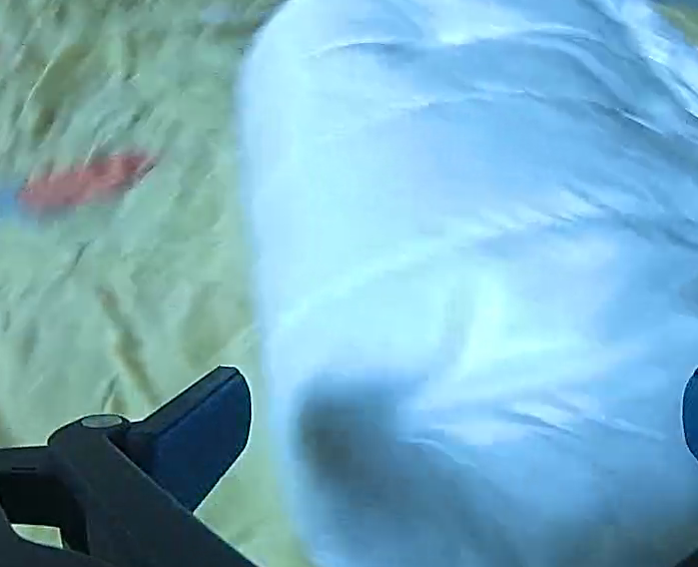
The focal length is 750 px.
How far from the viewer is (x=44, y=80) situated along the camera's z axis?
1.385ft

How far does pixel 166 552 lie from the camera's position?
0.239 ft

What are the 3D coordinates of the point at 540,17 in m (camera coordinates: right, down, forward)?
(0.073, -0.103, 0.271)

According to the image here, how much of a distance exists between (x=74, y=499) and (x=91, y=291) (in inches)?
7.65

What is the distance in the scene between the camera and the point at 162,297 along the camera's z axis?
0.276 m

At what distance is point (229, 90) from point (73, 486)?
38.5 cm

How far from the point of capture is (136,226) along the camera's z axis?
31.5cm

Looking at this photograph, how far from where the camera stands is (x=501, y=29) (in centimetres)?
26.5

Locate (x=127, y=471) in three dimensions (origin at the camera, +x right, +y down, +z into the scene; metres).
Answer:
(-0.028, 0.024, 0.089)

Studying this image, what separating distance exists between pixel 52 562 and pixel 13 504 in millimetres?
32

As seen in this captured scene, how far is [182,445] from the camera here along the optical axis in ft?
0.383

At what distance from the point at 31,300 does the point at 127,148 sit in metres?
0.130

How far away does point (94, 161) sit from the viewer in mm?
357

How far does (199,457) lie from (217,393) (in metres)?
0.013

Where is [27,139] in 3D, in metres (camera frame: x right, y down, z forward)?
(-0.172, -0.070, 0.366)

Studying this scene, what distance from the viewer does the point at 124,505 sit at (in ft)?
0.268

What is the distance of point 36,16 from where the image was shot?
19.86 inches
